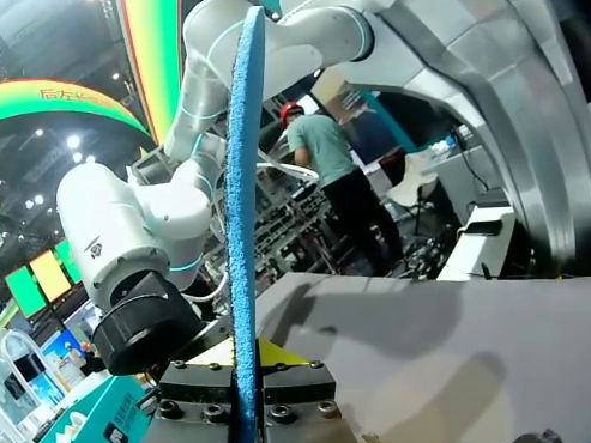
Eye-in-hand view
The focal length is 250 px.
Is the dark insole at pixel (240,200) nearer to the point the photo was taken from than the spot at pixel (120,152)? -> Yep
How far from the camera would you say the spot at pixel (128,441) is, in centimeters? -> 27.0
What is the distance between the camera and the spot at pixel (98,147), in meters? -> 4.423
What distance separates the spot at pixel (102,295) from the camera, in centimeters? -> 17.3
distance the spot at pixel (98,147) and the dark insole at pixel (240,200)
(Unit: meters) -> 6.478
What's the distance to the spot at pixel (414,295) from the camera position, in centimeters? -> 35.3
